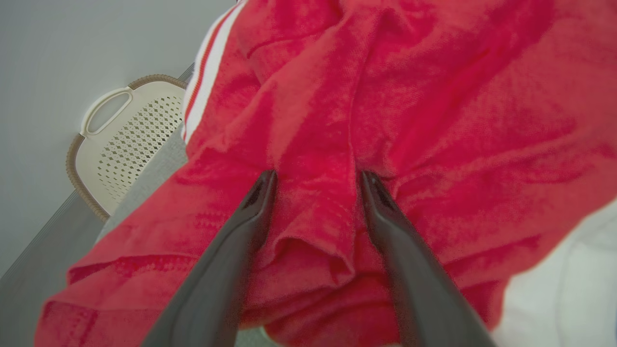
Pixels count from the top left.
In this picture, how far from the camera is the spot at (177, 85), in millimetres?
456 millimetres

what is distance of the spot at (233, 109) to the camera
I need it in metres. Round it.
0.11 metres

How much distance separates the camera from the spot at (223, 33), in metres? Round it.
0.11 metres

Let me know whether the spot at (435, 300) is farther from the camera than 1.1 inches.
yes

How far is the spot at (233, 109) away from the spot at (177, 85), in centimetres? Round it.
43 centimetres

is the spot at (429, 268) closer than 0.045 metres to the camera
no

